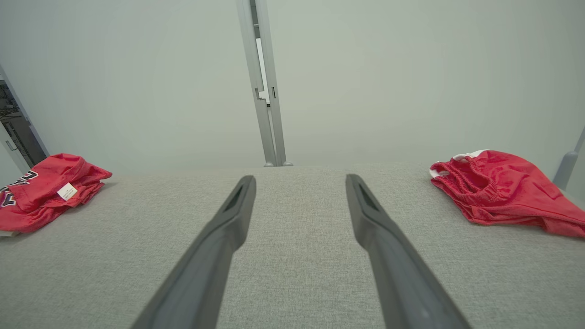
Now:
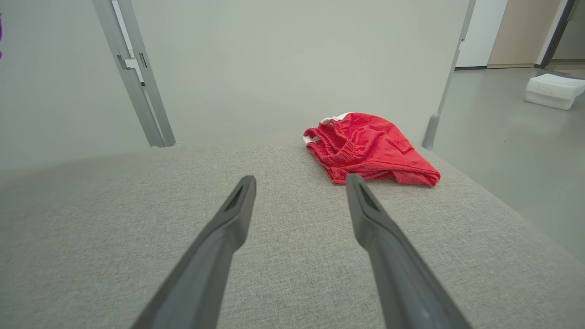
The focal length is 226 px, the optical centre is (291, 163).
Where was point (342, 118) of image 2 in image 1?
[477, 155]
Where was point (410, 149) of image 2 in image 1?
[559, 195]
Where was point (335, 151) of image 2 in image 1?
[473, 189]
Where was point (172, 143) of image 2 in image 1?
[283, 162]
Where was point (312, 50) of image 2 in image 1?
[427, 80]
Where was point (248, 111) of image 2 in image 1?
[354, 137]
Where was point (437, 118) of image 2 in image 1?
[573, 156]
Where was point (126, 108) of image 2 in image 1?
[253, 130]
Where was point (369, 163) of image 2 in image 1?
[516, 207]
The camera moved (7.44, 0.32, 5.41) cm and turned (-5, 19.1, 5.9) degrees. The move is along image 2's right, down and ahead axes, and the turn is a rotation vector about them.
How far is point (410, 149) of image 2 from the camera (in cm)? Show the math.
In image 1: (559, 195)
Lens distortion: too large to triangulate
Depth ≈ 34.3 cm
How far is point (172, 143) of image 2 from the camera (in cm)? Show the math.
In image 1: (283, 162)
Lens distortion: small
Without the rotation = (283, 162) rotated by (5, -19.1, -5.9) degrees = (202, 146)
Shift in x = 202 - 172 = 30 px
Pixels from centre = 202 - 291 = -89 px
Depth = (focal length * move right - pixels from centre * move ahead) / shift = (226 * 7.44 - (-89) * 5.41) / 30 = (1681.44 - (-481.49)) / 30 = 2162.93 / 30 = 72.1 cm
